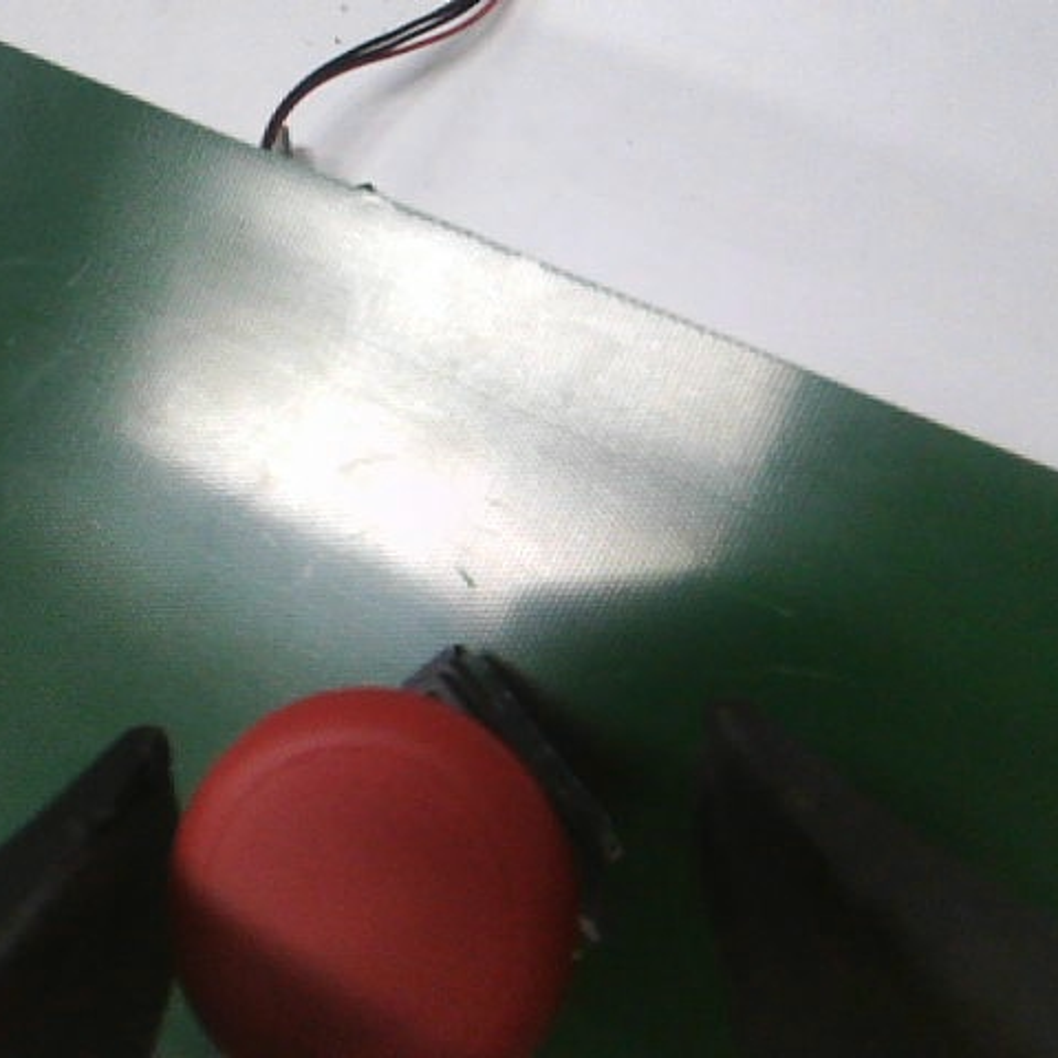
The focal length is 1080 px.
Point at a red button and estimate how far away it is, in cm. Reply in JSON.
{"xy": [375, 893], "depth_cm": 9.2}
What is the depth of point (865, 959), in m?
0.077
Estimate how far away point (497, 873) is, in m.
0.093
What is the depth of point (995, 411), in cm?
23.1
